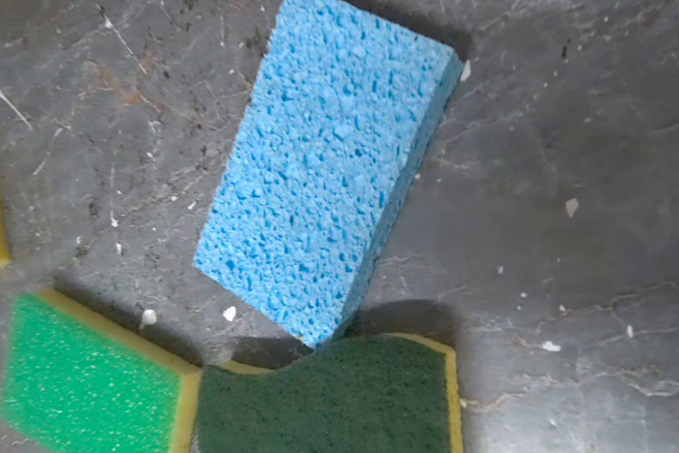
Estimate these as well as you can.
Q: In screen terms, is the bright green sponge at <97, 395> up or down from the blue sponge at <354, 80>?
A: Down.
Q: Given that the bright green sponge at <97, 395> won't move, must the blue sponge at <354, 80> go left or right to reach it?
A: Left.
